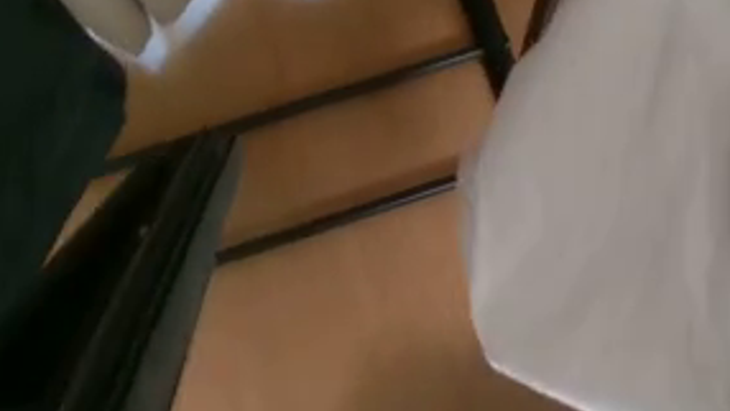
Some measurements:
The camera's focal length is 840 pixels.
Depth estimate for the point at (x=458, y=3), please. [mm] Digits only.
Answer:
1194
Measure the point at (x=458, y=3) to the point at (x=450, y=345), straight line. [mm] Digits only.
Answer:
489
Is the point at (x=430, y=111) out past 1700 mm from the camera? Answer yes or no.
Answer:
No
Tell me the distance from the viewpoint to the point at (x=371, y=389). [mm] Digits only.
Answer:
1106
